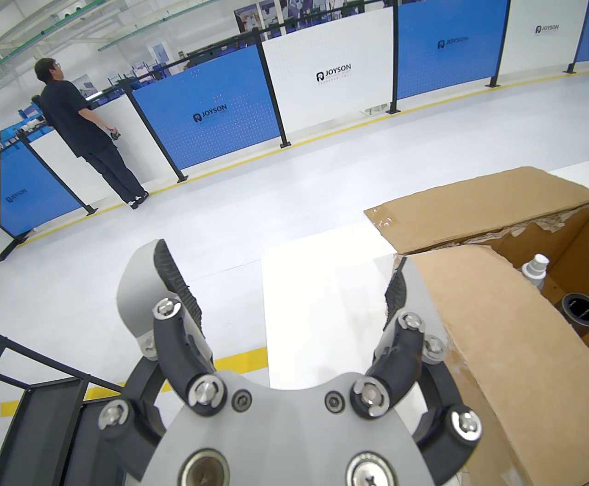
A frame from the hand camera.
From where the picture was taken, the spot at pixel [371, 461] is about 2.0in away.
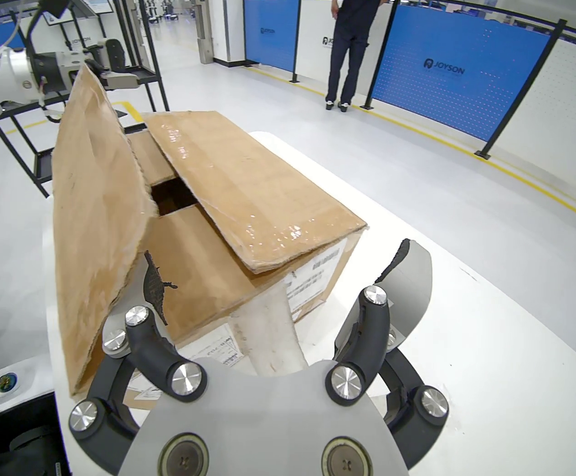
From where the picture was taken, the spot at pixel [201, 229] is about 7.1in away.
